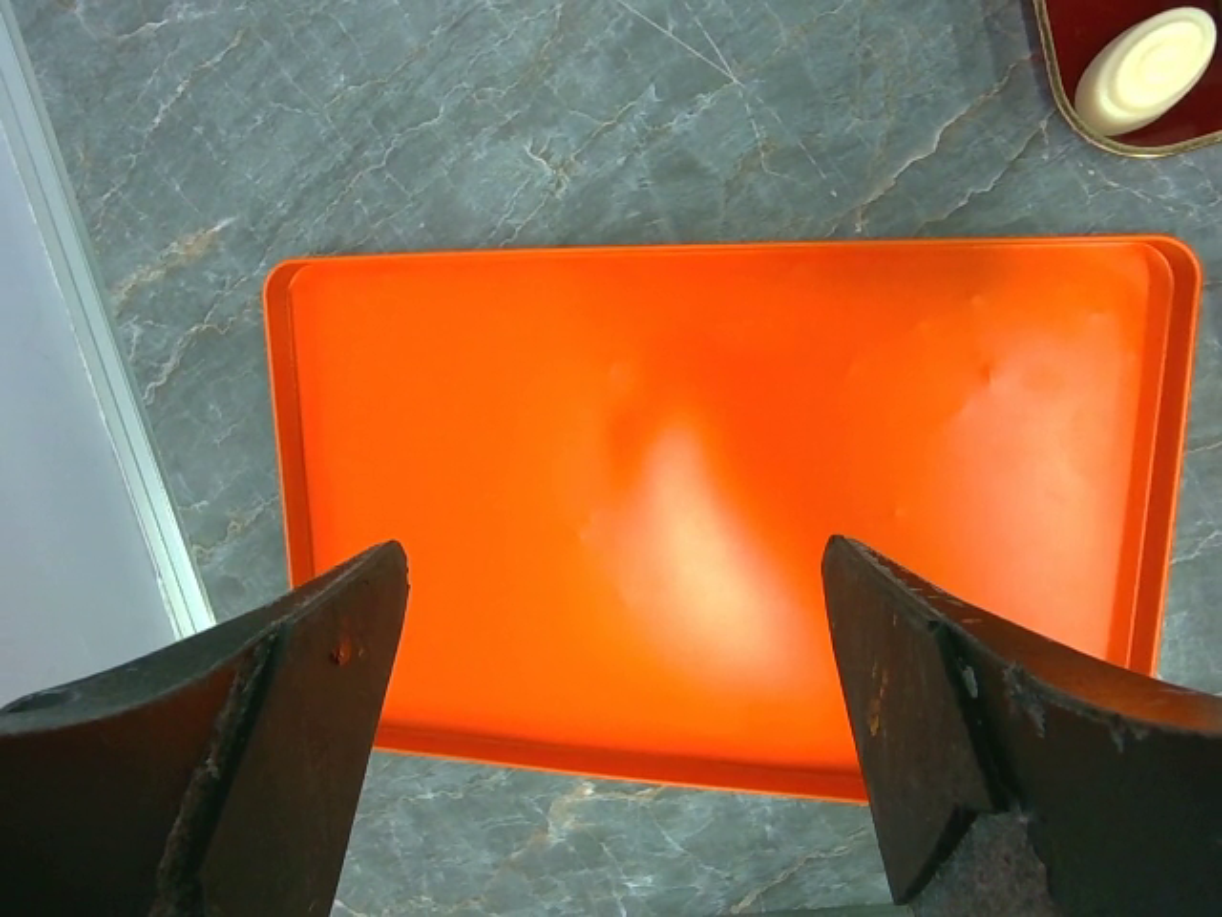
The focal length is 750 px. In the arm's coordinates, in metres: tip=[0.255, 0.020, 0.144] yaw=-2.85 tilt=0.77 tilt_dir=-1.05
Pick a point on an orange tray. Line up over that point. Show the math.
Orange tray: pixel (613, 447)
Spot straight below the gripper: (696, 462)
Offset right in the picture: about -0.031 m
Offset up in the picture: about 0.004 m
Picture right, in the arm's axes = (cos(yaw), sin(yaw)) = (cos(-2.85), sin(-2.85)) = (-0.958, -0.287)
Picture up, in the arm's axes = (-sin(yaw), cos(yaw)) = (0.287, -0.958)
Move = offset right * picture right + offset up * picture up = -0.031 * (-0.958, -0.287) + 0.004 * (0.287, -0.958) = (0.031, 0.005) m
Target = tip + move = (0.255, 0.020) + (0.031, 0.005) = (0.286, 0.025) m
Distance to move = sqrt(0.031^2 + 0.005^2) = 0.031 m
Lined up before the move (within 0.02 m)? 0.031 >= 0.02, so no
